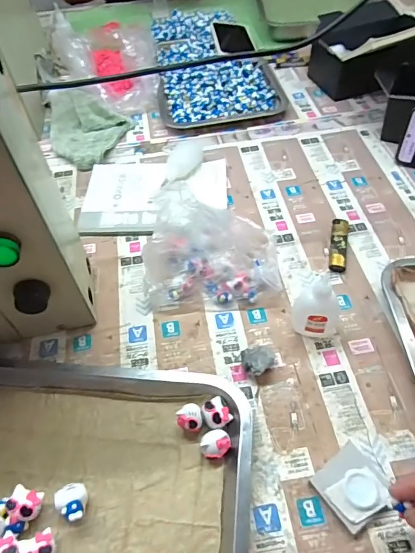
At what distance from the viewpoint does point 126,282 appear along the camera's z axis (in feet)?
1.58

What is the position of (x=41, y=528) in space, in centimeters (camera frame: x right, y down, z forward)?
(-13.4, 20.3, 32.7)

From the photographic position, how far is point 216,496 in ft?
1.10

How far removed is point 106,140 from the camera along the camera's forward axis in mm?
636

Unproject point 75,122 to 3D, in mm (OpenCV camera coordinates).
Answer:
(-215, -251, 658)

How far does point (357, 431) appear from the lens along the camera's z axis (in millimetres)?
369

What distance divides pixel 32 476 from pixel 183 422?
0.14 metres

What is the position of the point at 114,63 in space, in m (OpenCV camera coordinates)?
(-0.182, -0.419, 0.793)

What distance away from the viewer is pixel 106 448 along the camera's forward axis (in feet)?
1.19

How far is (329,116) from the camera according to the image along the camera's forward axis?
0.66 m

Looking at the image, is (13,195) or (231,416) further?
(231,416)

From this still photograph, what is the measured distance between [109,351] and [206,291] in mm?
123

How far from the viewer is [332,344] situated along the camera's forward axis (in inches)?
16.65

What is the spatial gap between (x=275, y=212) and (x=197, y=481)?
34.1cm

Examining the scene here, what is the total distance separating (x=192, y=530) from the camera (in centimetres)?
32.1

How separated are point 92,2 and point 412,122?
878mm

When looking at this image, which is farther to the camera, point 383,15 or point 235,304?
point 383,15

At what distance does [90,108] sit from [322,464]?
1.974 feet

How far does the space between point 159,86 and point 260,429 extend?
22.55 inches

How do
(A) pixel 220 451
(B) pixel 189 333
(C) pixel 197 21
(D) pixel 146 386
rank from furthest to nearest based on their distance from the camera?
1. (C) pixel 197 21
2. (B) pixel 189 333
3. (D) pixel 146 386
4. (A) pixel 220 451

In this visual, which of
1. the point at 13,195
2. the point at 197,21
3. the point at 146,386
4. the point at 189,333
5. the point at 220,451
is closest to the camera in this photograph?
the point at 13,195

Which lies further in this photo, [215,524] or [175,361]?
[175,361]

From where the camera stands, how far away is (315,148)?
61.7cm
